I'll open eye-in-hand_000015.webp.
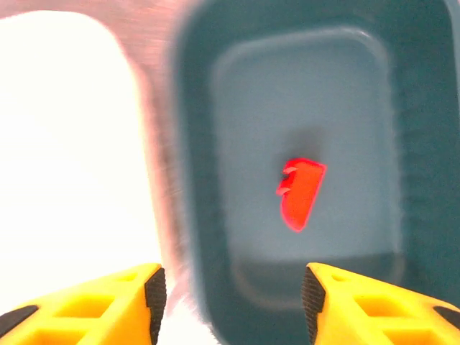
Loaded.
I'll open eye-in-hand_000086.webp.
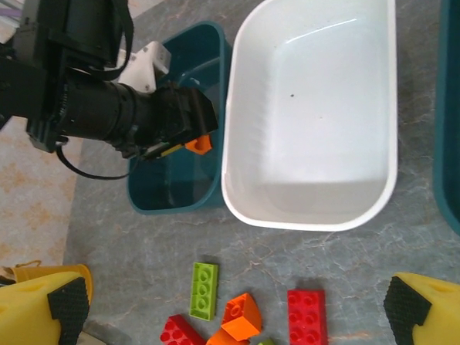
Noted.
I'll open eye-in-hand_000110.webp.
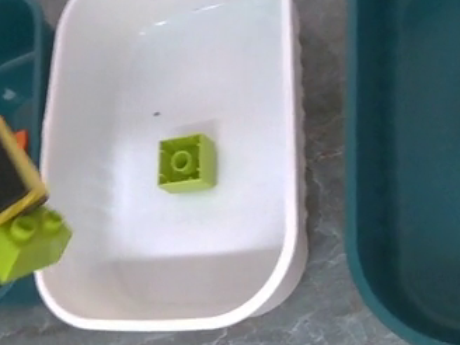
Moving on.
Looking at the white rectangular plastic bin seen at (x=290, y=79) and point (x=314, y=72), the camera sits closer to the white rectangular plastic bin seen at (x=290, y=79).
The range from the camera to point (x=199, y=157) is 342 mm.
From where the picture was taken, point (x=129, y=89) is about 411 mm away.
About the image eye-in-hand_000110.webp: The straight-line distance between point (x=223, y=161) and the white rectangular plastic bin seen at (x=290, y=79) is 92 mm.
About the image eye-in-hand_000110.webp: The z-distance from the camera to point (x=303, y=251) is 298 mm.
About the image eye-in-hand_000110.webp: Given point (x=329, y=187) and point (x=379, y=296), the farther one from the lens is point (x=329, y=187).
